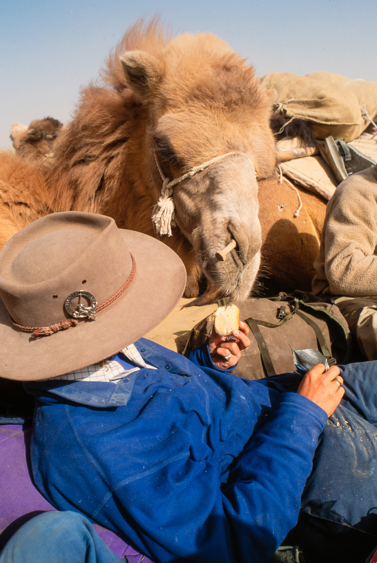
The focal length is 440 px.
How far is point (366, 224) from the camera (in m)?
1.367
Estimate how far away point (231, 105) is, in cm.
113.4
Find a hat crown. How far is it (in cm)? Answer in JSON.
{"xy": [49, 255], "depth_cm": 65.0}
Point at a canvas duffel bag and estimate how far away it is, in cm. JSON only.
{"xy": [283, 333], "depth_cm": 119.2}
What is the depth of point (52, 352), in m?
0.638
